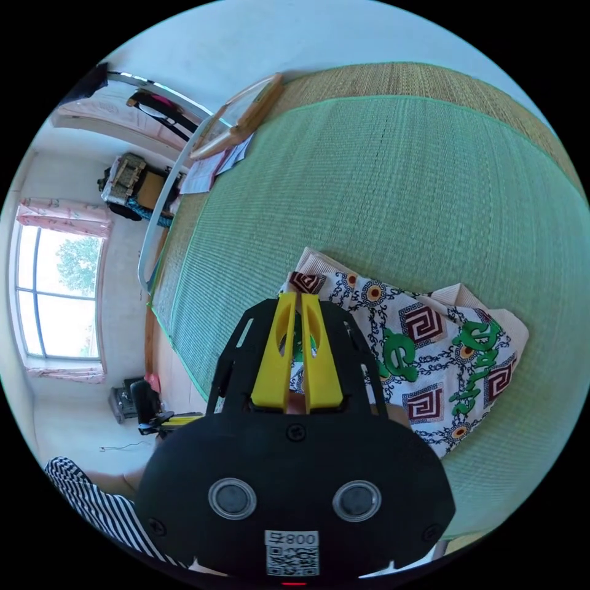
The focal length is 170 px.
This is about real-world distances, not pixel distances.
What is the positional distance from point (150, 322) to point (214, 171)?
3494mm

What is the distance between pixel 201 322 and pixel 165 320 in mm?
356

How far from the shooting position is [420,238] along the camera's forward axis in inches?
7.71

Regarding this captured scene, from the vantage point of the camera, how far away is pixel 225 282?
42.1 cm

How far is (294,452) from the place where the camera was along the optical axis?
0.130 feet

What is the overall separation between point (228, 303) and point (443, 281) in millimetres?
426

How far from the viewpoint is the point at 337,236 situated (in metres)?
0.27

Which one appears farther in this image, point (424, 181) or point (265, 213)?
point (265, 213)

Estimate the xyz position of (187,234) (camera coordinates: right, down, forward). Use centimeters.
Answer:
(-46.1, -27.7, 60.8)

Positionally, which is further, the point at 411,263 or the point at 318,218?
the point at 318,218

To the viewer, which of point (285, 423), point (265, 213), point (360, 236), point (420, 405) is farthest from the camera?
point (265, 213)

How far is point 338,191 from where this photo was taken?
0.27 m

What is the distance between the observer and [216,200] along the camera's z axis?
50.7 centimetres

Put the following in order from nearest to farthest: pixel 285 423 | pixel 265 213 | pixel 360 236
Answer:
pixel 285 423, pixel 360 236, pixel 265 213

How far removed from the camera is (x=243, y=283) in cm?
38.2

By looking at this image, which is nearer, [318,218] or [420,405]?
[420,405]

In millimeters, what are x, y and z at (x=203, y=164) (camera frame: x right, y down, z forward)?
(-448, -653, 602)

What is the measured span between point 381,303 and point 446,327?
9.3 cm

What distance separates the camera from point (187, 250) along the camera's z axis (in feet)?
1.92

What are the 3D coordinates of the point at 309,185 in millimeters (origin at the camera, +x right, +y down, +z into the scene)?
(25, -231, 304)

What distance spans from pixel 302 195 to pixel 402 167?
0.20 m

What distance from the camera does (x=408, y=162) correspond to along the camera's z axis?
196mm

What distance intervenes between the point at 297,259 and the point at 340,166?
203 mm
